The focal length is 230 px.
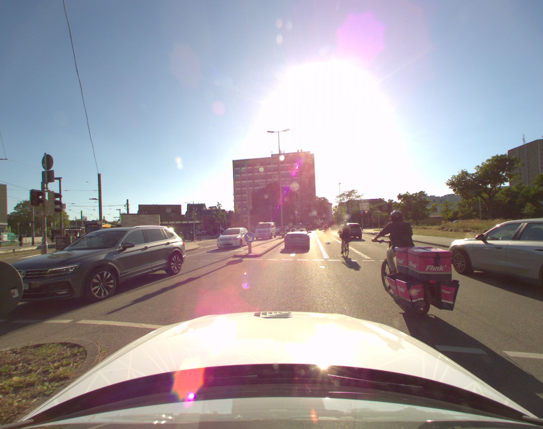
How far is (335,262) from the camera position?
9.29m

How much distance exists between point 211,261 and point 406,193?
85.3m

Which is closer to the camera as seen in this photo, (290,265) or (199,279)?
(199,279)

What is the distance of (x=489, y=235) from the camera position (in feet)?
19.5

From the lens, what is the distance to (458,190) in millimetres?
41180

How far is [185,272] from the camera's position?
7929mm

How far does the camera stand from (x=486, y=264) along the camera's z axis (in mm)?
6000

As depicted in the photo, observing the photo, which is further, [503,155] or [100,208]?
[503,155]

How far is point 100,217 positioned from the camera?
21.8 metres

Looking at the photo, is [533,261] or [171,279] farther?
[171,279]

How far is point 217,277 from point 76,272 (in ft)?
11.0

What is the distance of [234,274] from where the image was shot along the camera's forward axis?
7.29 m

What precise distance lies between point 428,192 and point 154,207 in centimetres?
8098

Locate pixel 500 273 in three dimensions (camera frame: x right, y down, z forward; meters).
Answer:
(5.60, 1.45, 5.64)

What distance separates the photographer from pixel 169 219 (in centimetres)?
4545

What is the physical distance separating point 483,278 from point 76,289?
9.81m

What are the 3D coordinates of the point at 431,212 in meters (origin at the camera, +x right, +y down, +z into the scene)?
(52.63, -0.43, 76.79)

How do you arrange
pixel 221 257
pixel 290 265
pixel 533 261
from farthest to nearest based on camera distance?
pixel 221 257, pixel 290 265, pixel 533 261

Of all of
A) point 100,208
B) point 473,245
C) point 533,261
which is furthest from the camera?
point 100,208

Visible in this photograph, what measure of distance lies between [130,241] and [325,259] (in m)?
7.45

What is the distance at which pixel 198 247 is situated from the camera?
18365 mm

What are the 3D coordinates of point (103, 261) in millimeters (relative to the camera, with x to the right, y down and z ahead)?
(-3760, 1034, 5053)

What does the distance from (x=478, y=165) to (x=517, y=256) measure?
45.1 meters
